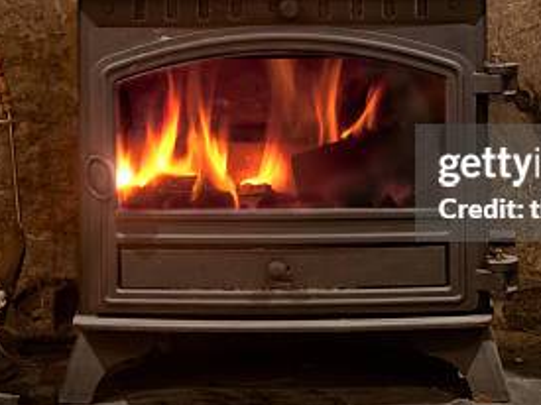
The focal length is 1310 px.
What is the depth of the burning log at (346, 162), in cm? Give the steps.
Endpoints: (292, 167), (414, 167)
True size ≈ 24.5 cm
Size in the image = 414 - 292 = 122 px
Distance from the camera = focal length * true size / size in the image = 1310 * 24.5 / 122 = 263.1 cm
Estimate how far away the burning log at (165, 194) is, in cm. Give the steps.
Endpoints: (122, 197), (196, 196)
True size ≈ 14.7 cm
Size in the image = sqrt((196 - 122)^2 + (197 - 196)^2) = 74 px
Distance from the camera = focal length * true size / size in the image = 1310 * 14.7 / 74 = 260.2 cm
